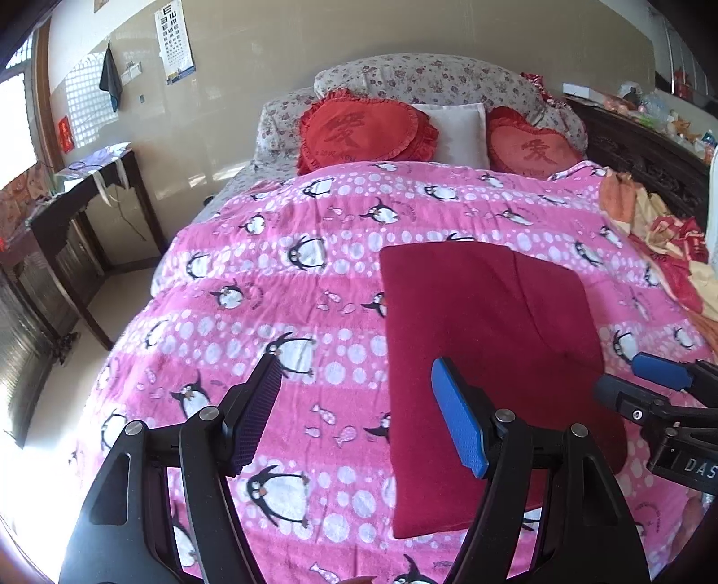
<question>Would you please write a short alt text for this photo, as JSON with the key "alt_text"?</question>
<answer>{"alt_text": "Black grippers in front of a bed with a patterned cover, a folded cloth item on top and cushions at the far end."}</answer>
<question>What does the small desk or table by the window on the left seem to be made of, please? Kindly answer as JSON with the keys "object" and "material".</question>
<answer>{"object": "small dark table on the left", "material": "apparently wood"}</answer>
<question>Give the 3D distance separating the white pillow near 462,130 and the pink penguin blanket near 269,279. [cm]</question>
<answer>76.6</answer>
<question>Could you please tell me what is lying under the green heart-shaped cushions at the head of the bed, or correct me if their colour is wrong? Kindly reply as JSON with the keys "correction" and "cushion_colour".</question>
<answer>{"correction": "The ruffled cushions at the head of the bed are not green.", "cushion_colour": "red"}</answer>
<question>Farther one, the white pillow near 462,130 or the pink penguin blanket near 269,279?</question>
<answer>white pillow</answer>
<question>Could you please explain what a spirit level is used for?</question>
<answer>A spirit level is used to check whether a surface is perfectly horizontal or vertical.</answer>
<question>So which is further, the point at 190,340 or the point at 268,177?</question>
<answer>point at 268,177</answer>
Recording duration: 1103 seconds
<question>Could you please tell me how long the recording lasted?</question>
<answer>The recording lasted 1103 seconds.</answer>
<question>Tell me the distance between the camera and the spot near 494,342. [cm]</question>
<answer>18.3</answer>
